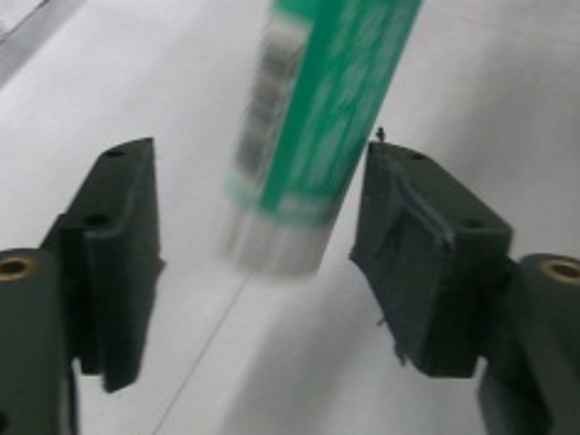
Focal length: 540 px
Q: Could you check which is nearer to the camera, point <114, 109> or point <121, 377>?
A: point <121, 377>
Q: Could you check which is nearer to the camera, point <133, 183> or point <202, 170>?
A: point <133, 183>
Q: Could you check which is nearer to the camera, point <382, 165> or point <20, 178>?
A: point <382, 165>
